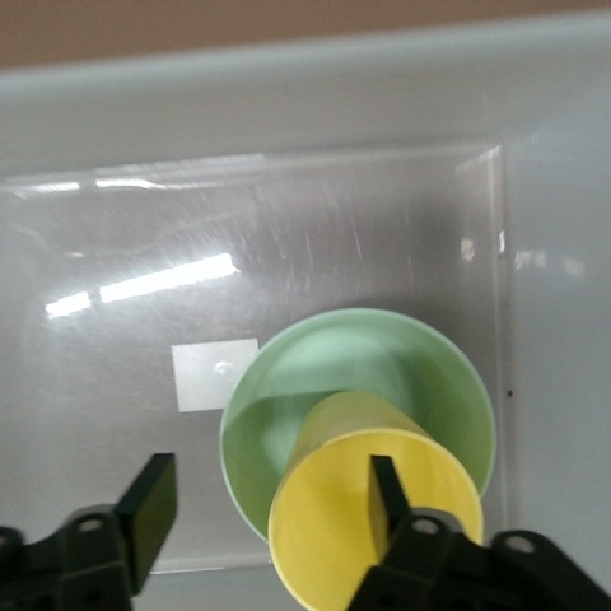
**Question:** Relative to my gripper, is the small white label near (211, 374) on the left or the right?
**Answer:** Hmm, left.

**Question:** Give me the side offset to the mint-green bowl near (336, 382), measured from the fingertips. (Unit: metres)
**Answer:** 0.028 m to the right to line up with the mint-green bowl near (336, 382).

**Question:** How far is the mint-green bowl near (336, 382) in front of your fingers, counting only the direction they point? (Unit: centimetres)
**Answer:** That'd be 9.4 cm.

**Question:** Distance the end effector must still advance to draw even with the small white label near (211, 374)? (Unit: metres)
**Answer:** 0.094 m in the pointing direction.

